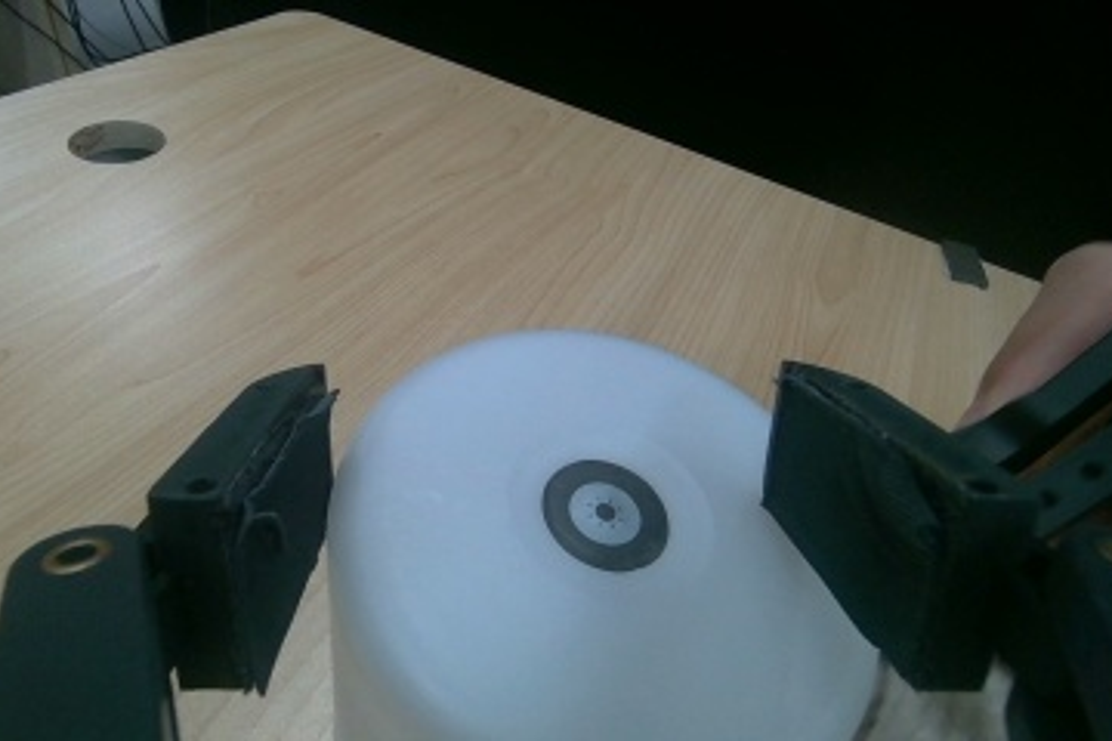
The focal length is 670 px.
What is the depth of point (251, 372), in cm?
26.9
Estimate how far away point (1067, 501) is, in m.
0.127
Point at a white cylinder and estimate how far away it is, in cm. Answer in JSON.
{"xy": [582, 597], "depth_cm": 8.0}
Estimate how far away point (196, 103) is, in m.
0.415
